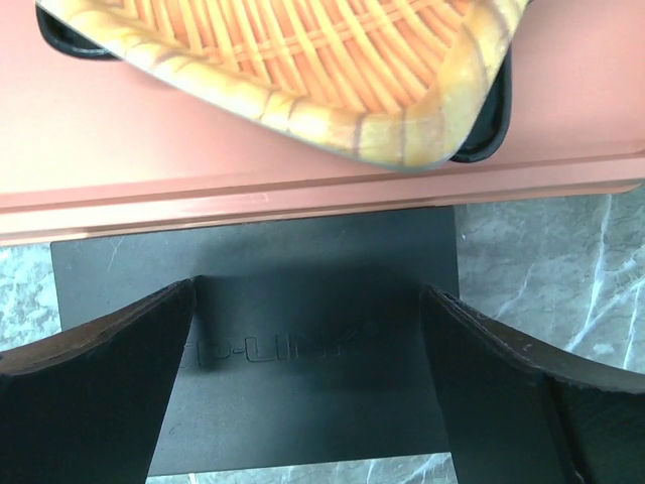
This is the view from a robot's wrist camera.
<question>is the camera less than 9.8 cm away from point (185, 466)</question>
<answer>No</answer>
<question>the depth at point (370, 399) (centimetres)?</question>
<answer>15.3</answer>
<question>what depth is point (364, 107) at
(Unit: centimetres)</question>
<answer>8.1</answer>
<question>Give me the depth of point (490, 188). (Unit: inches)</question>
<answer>5.5</answer>
